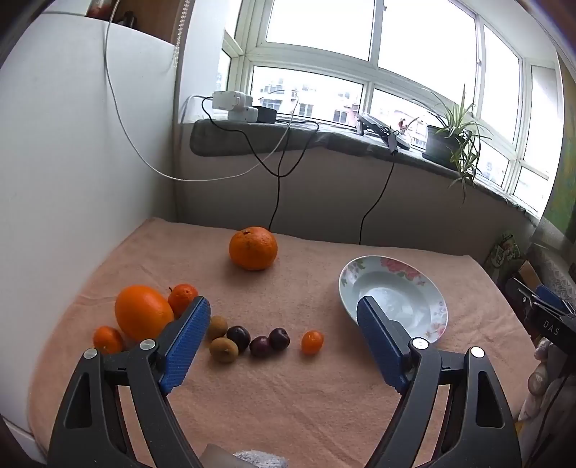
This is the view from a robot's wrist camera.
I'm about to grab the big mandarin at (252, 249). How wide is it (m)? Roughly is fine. 0.07 m
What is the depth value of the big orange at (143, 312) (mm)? 183 mm
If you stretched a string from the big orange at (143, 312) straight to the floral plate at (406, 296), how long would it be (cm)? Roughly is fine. 36 cm
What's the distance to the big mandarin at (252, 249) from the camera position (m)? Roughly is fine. 0.31 m
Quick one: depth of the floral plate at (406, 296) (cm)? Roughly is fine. 31 cm
